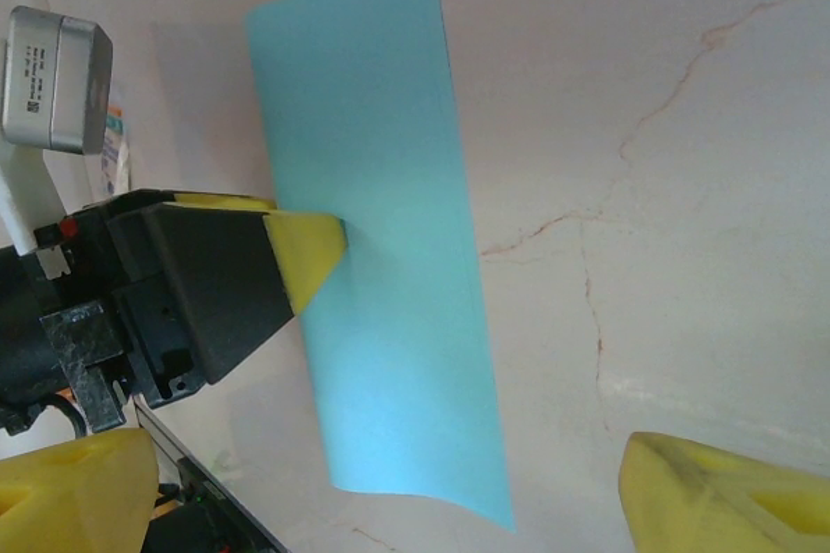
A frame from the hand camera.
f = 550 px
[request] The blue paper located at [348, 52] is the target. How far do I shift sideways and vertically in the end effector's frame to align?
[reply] left by 1.5 cm, then up by 5.1 cm
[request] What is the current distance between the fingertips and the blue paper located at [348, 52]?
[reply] about 15.3 cm
